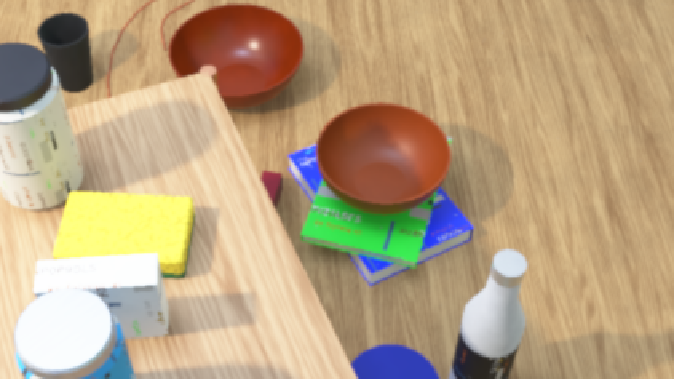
Straight-line distance, the sponge at x=128, y=229 to the bowl at x=240, y=51: sixty-two centimetres.
The distance from the surface at x=321, y=328 to the surface at x=369, y=77 is sixty-five centimetres.
The depth of the bowl at x=240, y=51 is one hundred thirty-seven centimetres.
The direct distance between the surface at x=138, y=354 and the surface at x=657, y=72 works out to ninety-one centimetres.
The distance from the camera to the sponge at x=128, y=229 is eighty centimetres.
The photo places the surface at x=657, y=72 at a depth of one hundred thirty-seven centimetres.
